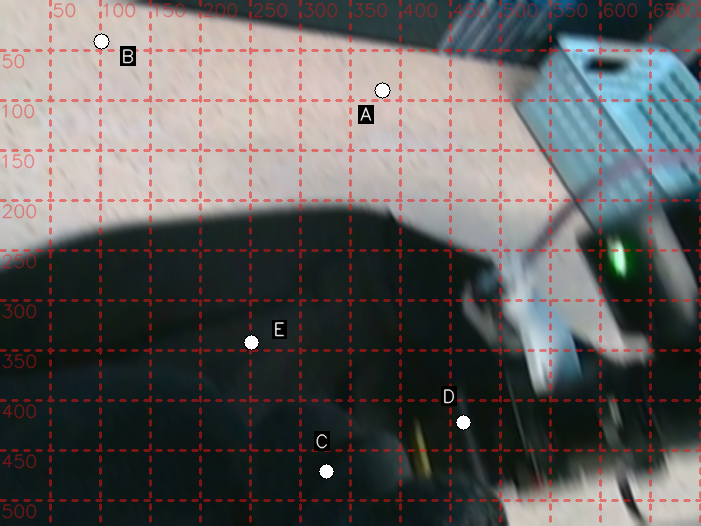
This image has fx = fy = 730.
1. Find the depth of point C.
Roughly 74 mm
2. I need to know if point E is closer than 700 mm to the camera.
Yes
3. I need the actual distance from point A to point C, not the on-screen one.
Roughly 649 mm
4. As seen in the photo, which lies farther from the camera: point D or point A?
Point A
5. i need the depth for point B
Roughly 556 mm
